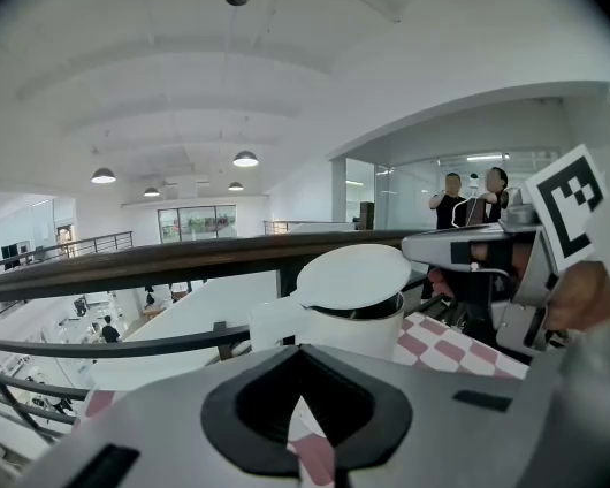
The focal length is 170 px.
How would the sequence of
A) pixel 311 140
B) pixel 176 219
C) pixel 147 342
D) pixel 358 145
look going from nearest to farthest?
pixel 147 342, pixel 358 145, pixel 311 140, pixel 176 219

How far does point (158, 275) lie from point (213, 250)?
122mm

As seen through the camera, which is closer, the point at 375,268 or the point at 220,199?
the point at 375,268

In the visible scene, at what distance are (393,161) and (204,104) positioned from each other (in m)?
3.981

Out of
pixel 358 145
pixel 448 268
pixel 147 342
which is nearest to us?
pixel 448 268

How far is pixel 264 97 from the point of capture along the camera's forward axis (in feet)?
8.942

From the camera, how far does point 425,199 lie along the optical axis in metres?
3.309

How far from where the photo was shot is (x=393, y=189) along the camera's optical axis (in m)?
3.967

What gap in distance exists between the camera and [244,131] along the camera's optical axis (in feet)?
12.224

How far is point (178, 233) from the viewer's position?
5.064 metres

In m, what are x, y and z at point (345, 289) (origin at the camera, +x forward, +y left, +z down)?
(0.159, -0.039, 0.043)

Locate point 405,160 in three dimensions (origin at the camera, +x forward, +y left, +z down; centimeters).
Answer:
(324.2, -210.9, -176.4)

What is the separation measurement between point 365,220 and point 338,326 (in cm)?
233.9

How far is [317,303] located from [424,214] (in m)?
4.156

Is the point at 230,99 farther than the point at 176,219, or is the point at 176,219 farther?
the point at 176,219

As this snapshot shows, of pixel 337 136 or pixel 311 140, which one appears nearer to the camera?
pixel 337 136

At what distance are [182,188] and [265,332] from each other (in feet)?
21.088

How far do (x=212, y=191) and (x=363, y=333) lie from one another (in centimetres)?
637.2

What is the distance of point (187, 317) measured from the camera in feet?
5.149

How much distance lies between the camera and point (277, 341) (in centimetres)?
15.3

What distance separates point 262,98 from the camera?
2.755 m

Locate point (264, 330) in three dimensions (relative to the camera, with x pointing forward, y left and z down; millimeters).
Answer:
(146, 37, 80)

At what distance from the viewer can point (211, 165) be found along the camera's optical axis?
494.2cm
